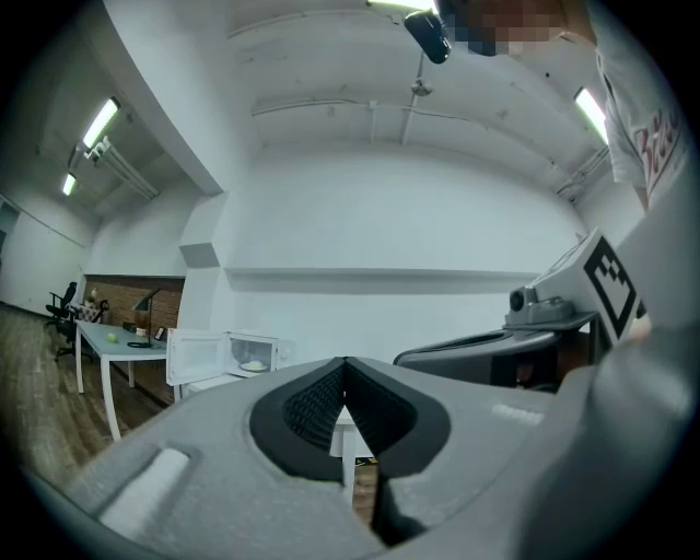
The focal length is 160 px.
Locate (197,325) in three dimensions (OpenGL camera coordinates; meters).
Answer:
(-1.150, -0.374, -0.982)

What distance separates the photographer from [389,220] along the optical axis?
49.12 inches

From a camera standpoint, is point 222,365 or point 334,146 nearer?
point 222,365

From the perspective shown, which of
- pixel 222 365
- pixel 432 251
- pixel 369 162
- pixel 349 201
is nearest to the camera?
pixel 222 365

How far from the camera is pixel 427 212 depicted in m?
1.274

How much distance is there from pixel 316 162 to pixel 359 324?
1619 millimetres

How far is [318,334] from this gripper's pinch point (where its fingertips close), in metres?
1.120

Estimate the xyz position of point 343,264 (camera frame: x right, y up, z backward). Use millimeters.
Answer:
(-24, 89, -1138)

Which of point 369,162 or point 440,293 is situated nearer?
point 440,293

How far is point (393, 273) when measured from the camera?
47.92 inches

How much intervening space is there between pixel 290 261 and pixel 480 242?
157.7 cm

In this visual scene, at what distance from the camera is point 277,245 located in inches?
47.16

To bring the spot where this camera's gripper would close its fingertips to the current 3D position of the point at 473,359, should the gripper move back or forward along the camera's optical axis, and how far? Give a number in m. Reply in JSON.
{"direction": "back", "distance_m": 0.033}

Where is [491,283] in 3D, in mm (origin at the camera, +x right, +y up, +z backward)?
(1309, -64, -1219)

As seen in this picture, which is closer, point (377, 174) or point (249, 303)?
point (249, 303)

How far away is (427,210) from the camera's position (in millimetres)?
1282

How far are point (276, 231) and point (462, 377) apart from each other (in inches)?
54.76

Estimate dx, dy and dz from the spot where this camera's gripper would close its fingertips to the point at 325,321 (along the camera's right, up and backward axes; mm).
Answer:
(-169, -270, -1067)

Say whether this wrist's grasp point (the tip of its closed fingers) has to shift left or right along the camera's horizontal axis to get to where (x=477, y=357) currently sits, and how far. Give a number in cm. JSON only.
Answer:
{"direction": "right", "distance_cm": 6.8}

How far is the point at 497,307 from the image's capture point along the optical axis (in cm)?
115.2

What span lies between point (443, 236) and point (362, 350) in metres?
1.082

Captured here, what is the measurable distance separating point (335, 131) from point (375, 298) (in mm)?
1919

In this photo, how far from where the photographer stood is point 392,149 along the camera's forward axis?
5.145 feet

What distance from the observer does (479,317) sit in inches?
44.77

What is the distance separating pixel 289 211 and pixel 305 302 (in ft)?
2.519

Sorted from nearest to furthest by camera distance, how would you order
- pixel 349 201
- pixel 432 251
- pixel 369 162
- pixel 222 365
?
pixel 222 365 < pixel 432 251 < pixel 349 201 < pixel 369 162

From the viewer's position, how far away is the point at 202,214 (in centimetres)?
111.2
